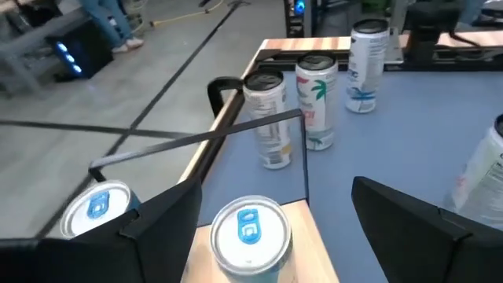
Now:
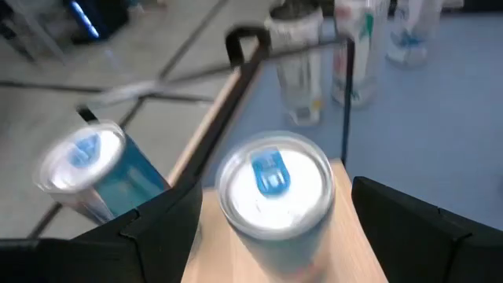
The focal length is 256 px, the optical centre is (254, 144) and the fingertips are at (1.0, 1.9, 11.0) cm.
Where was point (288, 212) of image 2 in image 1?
[257, 255]
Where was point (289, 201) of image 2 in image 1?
[259, 246]
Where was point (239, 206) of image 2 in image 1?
[223, 250]
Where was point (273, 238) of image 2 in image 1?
[246, 273]
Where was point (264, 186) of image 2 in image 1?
[242, 235]
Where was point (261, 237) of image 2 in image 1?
[237, 272]
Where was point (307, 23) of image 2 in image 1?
[273, 90]
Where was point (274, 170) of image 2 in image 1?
[251, 223]
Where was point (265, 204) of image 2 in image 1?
[242, 249]
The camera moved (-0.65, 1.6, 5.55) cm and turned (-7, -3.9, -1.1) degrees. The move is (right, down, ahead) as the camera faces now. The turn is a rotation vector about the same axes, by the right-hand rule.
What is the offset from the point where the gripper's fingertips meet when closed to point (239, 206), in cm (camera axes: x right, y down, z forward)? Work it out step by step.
Match in image 1: (223, 250)
Lens distortion: small
With the camera's turn undone = (223, 250) rotated by (7, 3.9, 1.1) degrees = (240, 214)
Disparity in y = 214 - 206 = 8 px, too small to triangulate
Depth ≈ 11.3 cm
Right of the camera = (x - centre x) * depth / focal length = (239 - 254) * 11.3 / 256 = -0.7 cm
Down from the camera = (y - centre y) * depth / focal length = (206 - 144) * 11.3 / 256 = 2.7 cm
From the fingertips = (right, down, depth) - fingertips = (-0.7, 2.7, 11.3) - (1.0, 1.9, 11.0) = (-1.7, 0.8, 0.3) cm
Between the fingers? yes
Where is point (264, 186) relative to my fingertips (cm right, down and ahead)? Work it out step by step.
Match in image 1: (242, 235)
Lens distortion: small, but there's too little parallax to triangulate reliably
Depth ≈ 11.4 cm
Right of the camera = (x - centre x) * depth / focal length = (264 - 254) * 11.4 / 256 = 0.4 cm
Down from the camera = (y - centre y) * depth / focal length = (186 - 144) * 11.4 / 256 = 1.9 cm
From the fingertips = (right, down, depth) - fingertips = (0.4, 1.9, 11.4) - (1.0, 1.9, 11.0) = (-0.6, 0.0, 0.4) cm
Between the fingers? yes
